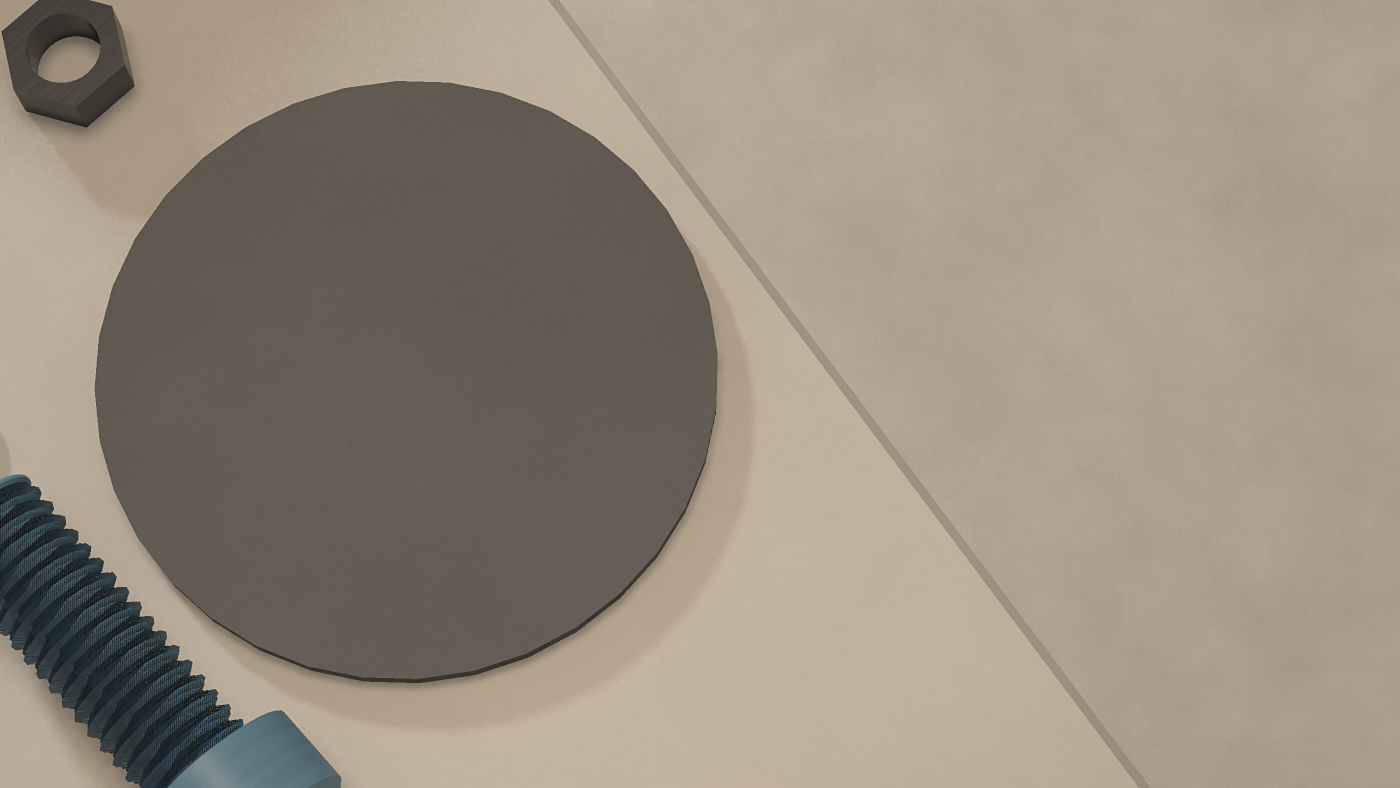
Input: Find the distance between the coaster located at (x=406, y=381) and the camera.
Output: ~0.484 m
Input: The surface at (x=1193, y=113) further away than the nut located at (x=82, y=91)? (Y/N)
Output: Y
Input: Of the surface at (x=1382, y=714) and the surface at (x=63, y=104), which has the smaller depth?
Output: the surface at (x=63, y=104)
